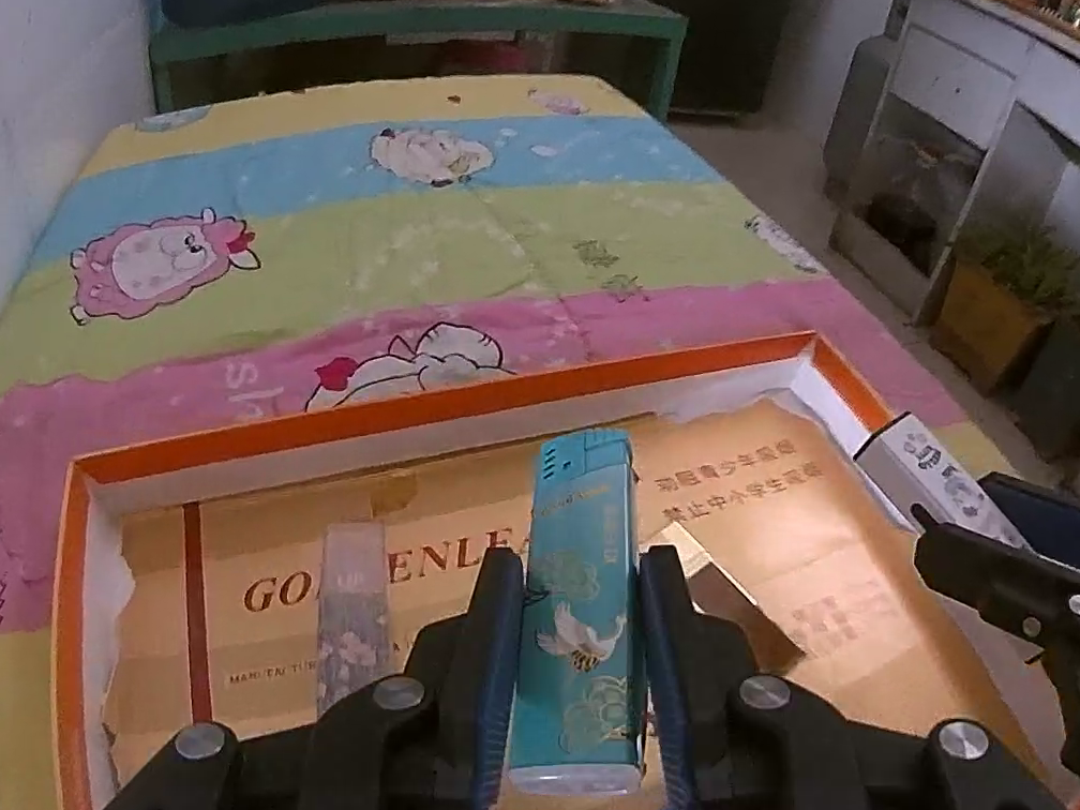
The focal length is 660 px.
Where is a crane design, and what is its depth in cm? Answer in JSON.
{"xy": [581, 641], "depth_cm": 11.1}
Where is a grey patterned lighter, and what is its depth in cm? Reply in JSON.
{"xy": [354, 617], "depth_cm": 16.2}
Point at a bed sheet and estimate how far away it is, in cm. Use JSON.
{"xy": [376, 214], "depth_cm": 35.9}
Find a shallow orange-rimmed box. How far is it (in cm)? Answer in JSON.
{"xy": [420, 420], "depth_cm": 22.1}
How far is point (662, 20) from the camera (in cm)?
90.5
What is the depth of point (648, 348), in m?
0.304
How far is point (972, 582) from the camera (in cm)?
13.5
